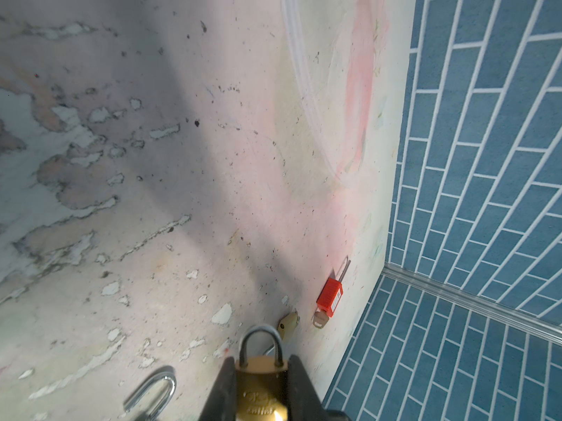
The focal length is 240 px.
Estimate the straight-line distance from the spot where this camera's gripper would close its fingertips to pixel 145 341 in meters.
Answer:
0.083

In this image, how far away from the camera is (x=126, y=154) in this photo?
10.2 centimetres

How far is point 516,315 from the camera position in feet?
2.284

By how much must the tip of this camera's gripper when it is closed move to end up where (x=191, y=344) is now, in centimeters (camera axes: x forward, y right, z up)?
(7.2, -5.7, -3.4)

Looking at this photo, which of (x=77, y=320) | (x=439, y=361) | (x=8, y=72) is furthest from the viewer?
(x=439, y=361)

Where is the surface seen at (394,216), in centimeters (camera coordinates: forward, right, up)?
(70.7, 32.0, -2.1)

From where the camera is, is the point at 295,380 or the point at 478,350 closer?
the point at 295,380

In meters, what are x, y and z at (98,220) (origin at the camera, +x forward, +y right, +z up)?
(0.097, -0.081, -0.004)

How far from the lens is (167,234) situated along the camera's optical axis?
0.416 feet

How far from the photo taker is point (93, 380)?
0.108 m

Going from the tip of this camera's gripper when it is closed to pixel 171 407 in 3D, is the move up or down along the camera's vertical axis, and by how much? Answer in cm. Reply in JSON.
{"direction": "down", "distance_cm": 8.0}

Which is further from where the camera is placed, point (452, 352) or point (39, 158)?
point (452, 352)

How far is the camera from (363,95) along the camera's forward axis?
0.306 m

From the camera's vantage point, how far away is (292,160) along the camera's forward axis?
21.3 centimetres

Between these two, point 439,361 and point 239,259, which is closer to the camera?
point 239,259

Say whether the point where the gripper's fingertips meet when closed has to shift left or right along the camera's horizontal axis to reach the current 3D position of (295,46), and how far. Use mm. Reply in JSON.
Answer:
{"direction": "right", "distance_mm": 19}

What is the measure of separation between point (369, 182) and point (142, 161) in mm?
383

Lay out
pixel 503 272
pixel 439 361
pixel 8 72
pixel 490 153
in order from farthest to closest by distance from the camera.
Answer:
pixel 439 361, pixel 503 272, pixel 490 153, pixel 8 72

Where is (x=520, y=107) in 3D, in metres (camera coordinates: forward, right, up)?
(0.415, 0.366, 0.147)

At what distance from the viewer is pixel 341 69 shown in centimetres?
24.7

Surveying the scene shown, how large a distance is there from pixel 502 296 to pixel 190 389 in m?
0.857

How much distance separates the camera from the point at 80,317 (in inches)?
3.85

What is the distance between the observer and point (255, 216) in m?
0.188

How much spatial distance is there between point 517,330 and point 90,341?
38.81 inches

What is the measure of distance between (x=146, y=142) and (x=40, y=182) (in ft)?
0.139

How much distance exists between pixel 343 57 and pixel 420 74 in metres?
0.293

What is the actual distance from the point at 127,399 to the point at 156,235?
0.321 feet
